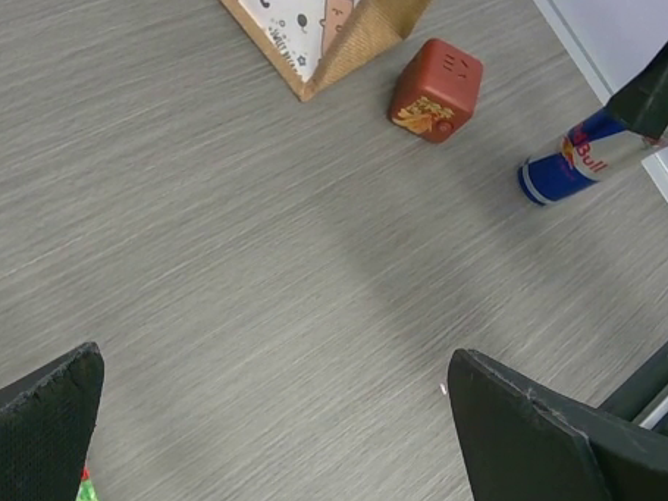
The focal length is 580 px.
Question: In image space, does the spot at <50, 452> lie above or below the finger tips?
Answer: below

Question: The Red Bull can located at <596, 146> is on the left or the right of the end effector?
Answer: right

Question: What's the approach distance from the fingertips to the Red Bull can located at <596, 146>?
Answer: about 11.5 in

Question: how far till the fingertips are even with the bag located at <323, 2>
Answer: about 14.1 in

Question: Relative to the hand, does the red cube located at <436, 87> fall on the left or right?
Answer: right

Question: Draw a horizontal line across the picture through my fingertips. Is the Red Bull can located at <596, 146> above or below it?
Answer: above

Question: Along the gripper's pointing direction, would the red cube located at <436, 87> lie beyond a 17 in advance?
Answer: nope

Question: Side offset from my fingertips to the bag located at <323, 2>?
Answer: 1.1 in to the right

